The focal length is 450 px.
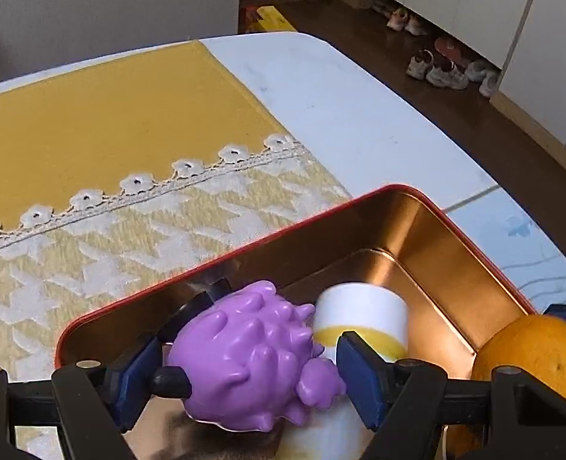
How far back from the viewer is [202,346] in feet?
0.412

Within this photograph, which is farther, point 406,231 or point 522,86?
point 522,86

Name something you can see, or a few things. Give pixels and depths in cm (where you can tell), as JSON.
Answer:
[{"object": "lace strip", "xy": [38, 217]}, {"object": "black nose", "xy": [172, 381], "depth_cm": 12.0}]

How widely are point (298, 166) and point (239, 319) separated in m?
0.197

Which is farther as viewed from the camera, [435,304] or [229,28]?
[229,28]

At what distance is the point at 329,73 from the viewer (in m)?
0.409

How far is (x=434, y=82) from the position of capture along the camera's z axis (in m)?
1.890

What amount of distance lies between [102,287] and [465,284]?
0.632 feet

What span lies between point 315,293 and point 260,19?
1.409 meters

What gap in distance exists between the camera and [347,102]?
37.9 cm

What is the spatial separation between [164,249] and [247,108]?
0.486 feet

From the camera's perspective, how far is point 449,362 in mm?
222

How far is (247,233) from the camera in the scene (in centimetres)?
27.0

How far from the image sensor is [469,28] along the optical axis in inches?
71.21

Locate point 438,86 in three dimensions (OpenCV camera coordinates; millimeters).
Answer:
(716, -652, 1905)

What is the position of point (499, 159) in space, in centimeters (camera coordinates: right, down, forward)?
(85.8, -27.5, 162.1)

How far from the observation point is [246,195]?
0.951ft

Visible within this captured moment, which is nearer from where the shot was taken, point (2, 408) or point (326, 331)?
point (2, 408)
